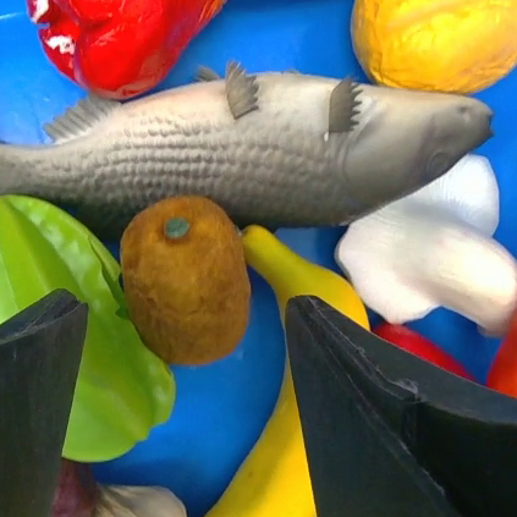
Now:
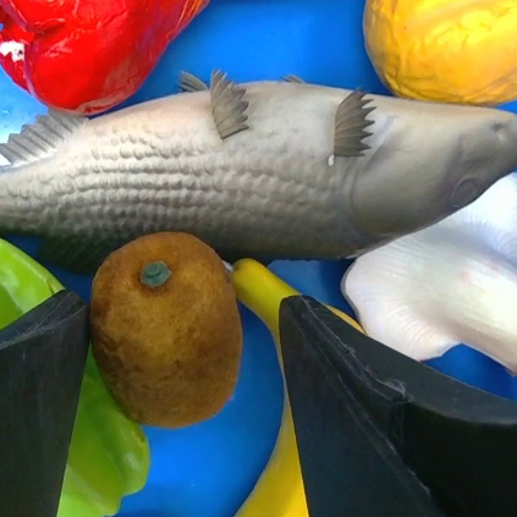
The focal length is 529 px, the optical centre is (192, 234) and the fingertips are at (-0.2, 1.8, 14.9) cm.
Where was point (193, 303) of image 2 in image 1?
[210, 249]
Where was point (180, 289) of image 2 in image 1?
[199, 238]
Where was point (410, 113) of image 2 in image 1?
[390, 97]
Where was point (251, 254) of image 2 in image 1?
[258, 221]
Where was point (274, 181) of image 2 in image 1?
[279, 154]
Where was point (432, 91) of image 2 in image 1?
[409, 81]
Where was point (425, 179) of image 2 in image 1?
[404, 152]
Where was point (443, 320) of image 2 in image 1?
[423, 282]
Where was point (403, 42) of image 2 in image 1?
[384, 40]
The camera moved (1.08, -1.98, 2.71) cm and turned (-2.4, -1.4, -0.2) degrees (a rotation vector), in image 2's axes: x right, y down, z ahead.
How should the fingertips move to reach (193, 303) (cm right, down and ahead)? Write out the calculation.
In image 1: (210, 249)
Lens distortion: small
With the camera's turn undone = (210, 249) rotated by (2.4, 1.4, 0.2) degrees = (223, 227)
Disparity in y = 227 − 303 = -76 px
Pixels from centre = 227 − 234 = -7 px
Depth = (focal length × move down − pixels from centre × move ahead) ÷ disparity = (529 × (-1.98) − (-7) × 2.71) ÷ (-76) = (-1047.42 − (-18.97)) ÷ (-76) = -1028.45 ÷ (-76) = 13.5 cm
Right of the camera = (x − centre x) × depth ÷ focal length = (193 − 192) × 13.5 ÷ 529 = 0.0 cm
Down from the camera = (y − centre y) × depth ÷ focal length = (303 − 234) × 13.5 ÷ 529 = 1.8 cm
From the fingertips = (right, down, depth) − fingertips = (0.0, 1.8, 13.5) − (-0.2, 1.8, 14.9) = (0.2, 0.0, -1.4) cm
Between the fingers? maybe
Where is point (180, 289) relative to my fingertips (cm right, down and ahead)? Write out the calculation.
In image 1: (199, 238)
Lens distortion: small
With the camera's turn undone = (199, 238) rotated by (2.4, 1.4, 0.2) degrees = (212, 216)
Disparity in y = 216 − 289 = -73 px
Pixels from centre = 216 − 234 = -18 px
Depth = (focal length × move down − pixels from centre × move ahead) ÷ disparity = (529 × (-1.98) − (-18) × 2.71) ÷ (-73) = (-1047.42 − (-48.78)) ÷ (-73) = -998.64 ÷ (-73) = 13.7 cm
Right of the camera = (x − centre x) × depth ÷ focal length = (180 − 192) × 13.7 ÷ 529 = -0.3 cm
Down from the camera = (y − centre y) × depth ÷ focal length = (289 − 234) × 13.7 ÷ 529 = 1.4 cm
From the fingertips = (right, down, depth) − fingertips = (-0.3, 1.4, 13.7) − (-0.2, 1.8, 14.9) = (-0.1, -0.4, -1.2) cm
Between the fingers? maybe
